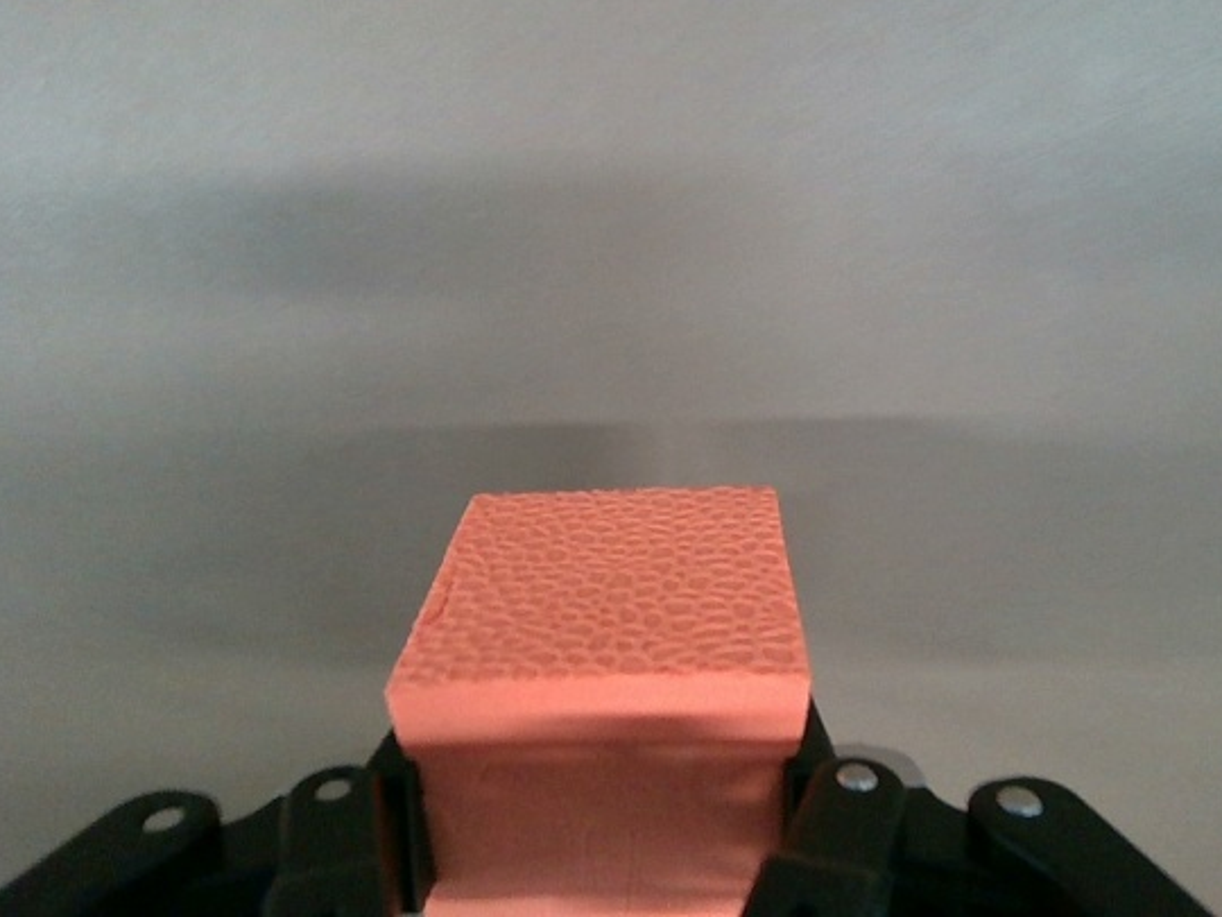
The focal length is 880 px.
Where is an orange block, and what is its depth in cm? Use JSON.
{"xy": [603, 680], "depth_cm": 11.6}
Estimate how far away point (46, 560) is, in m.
0.264
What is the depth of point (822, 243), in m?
0.233
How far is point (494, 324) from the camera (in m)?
0.244
